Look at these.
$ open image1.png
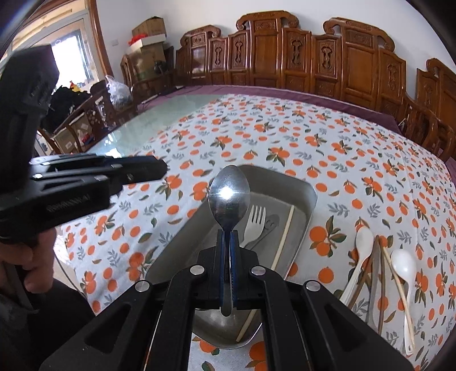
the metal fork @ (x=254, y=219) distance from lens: 23.0 centimeters
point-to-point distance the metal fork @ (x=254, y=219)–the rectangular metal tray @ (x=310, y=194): 8.1 centimeters
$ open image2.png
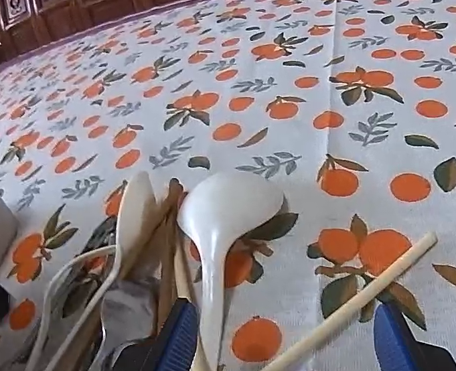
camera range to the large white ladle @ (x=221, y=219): 19.1 centimeters
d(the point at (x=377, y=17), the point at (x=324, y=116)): 19.8 centimeters
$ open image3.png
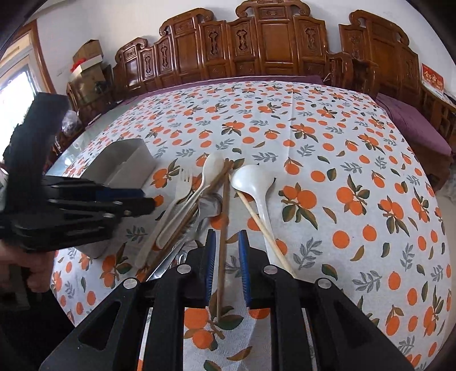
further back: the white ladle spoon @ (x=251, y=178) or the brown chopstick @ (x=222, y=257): the white ladle spoon
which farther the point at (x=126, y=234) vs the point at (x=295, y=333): the point at (x=126, y=234)
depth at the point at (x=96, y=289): 15.7 centimeters
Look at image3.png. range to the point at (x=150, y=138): 38.1 centimeters
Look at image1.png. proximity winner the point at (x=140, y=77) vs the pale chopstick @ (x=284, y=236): the pale chopstick @ (x=284, y=236)
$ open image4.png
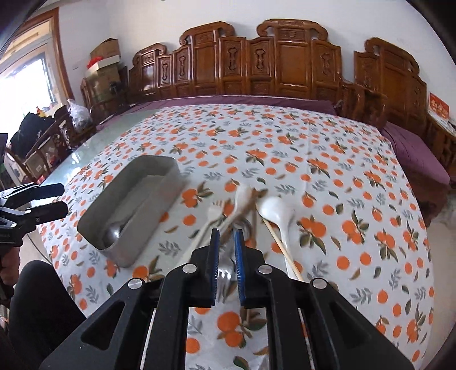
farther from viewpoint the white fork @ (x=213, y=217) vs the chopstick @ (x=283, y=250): the white fork
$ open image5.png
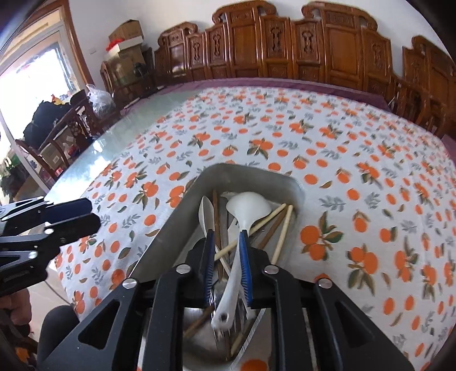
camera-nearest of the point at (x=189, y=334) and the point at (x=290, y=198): the point at (x=189, y=334)
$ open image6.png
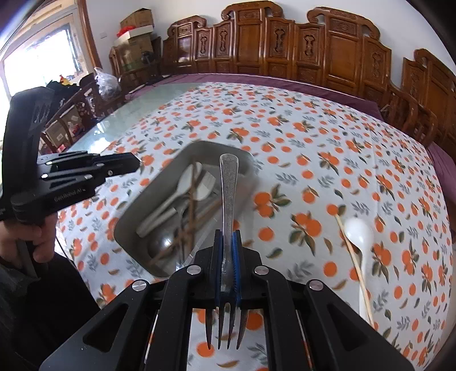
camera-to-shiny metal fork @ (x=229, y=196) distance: 14.2 centimeters
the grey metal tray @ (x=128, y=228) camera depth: 21.8 centimeters
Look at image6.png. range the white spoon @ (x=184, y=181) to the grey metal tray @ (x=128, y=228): 12.1 centimeters
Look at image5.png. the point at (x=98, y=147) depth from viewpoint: 54.2 centimeters
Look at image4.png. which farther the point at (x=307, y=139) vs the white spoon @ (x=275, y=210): the point at (x=307, y=139)
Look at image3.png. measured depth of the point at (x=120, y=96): 154.6 centimeters
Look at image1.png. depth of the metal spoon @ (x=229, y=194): 12.5 centimeters
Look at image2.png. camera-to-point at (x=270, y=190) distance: 20.3 centimeters
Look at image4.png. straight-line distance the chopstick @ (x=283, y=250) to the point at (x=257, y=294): 16.0 centimeters
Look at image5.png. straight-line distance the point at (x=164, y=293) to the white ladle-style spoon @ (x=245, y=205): 14.5 centimeters
